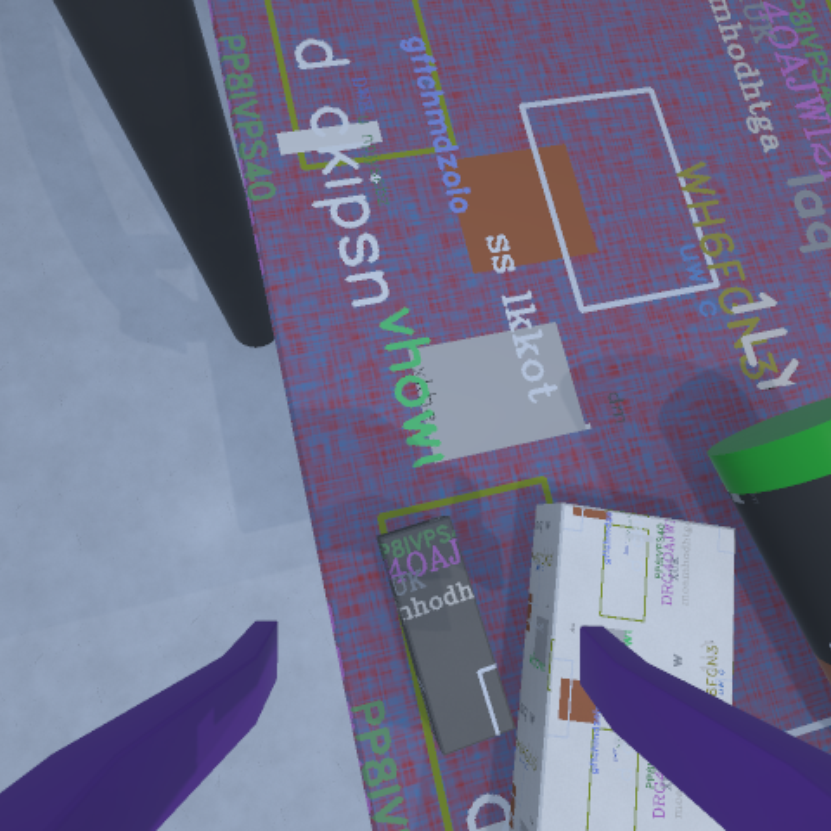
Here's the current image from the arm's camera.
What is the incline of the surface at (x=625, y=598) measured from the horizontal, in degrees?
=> 0
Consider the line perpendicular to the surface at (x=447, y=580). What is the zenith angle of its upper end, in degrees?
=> 0
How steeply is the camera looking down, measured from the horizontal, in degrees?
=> 76
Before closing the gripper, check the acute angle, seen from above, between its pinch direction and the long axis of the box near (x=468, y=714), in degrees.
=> 72
